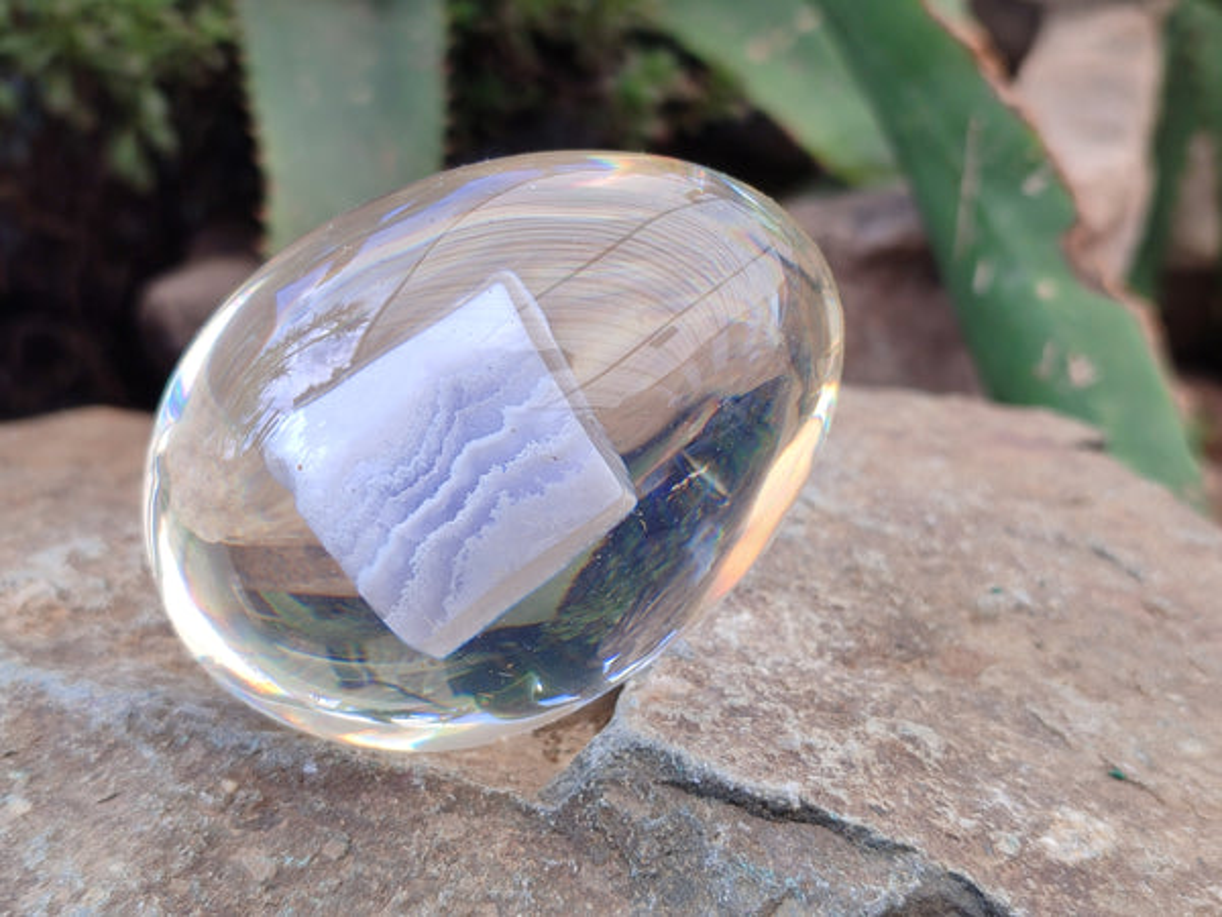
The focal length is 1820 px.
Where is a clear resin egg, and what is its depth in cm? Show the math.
Location: (489, 441)
Endpoints: (178, 624), (819, 257)
Size in the image = √((819 - 178)² + (624 - 257)²) = 739 px
Actual size ≈ 6.3 cm
Depth = focal length × actual size / size in the image = 1820 × 6.3 / 739 = 15.5 cm
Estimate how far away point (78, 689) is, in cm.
17.5
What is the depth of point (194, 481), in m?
0.158
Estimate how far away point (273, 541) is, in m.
0.154
